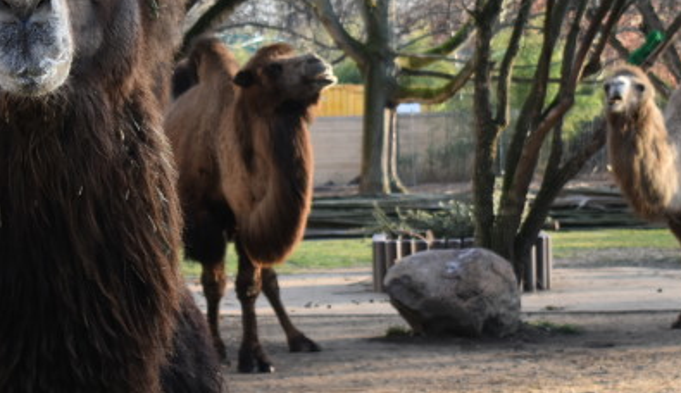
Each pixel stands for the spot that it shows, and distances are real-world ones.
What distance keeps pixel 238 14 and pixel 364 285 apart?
619 inches

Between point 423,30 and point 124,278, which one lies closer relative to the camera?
point 124,278

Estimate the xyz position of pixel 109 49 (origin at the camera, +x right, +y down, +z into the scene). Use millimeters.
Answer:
(-543, -346, 3663)

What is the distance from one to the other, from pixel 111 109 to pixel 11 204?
12.6 inches

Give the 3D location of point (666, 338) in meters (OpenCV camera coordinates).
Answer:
(2.39, 1.04, 11.74)

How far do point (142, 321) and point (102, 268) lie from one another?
7.4 inches

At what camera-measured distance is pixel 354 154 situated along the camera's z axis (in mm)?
34362

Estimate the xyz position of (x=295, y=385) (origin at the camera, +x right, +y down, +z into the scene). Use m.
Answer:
(-0.28, 1.16, 9.68)

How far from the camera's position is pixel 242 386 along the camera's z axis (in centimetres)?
964

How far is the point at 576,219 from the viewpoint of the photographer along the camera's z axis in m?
25.8

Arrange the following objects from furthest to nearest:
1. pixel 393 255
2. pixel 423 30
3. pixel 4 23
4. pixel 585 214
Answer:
pixel 423 30 > pixel 585 214 > pixel 393 255 > pixel 4 23

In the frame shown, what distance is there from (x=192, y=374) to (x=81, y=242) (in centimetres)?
79

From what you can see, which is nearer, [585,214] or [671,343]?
[671,343]

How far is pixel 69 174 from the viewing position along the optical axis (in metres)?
3.57

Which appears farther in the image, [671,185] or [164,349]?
[671,185]

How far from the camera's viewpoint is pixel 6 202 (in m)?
3.59

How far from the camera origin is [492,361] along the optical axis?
35.0 feet

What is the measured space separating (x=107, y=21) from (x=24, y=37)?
0.52 meters

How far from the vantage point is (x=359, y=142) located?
34.5 m

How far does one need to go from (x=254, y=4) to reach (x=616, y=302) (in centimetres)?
1760

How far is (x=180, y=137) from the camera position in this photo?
11020mm

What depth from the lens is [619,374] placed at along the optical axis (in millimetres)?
9985

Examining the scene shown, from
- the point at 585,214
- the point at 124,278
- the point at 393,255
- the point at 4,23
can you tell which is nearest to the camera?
the point at 4,23
